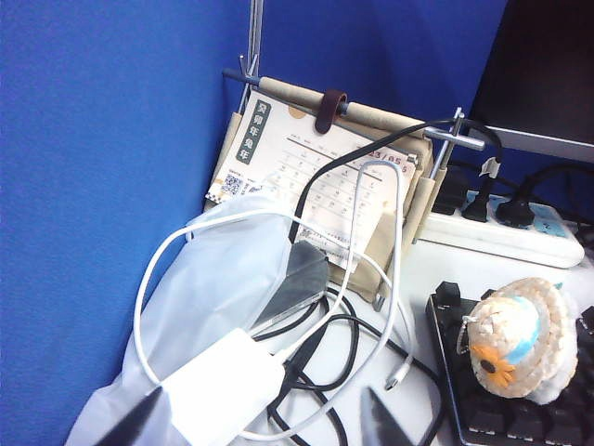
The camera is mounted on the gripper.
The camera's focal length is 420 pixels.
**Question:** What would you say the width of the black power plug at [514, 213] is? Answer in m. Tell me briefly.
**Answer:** Approximately 0.032 m.

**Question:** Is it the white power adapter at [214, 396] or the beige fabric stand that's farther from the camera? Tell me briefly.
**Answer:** The beige fabric stand lies farther out.

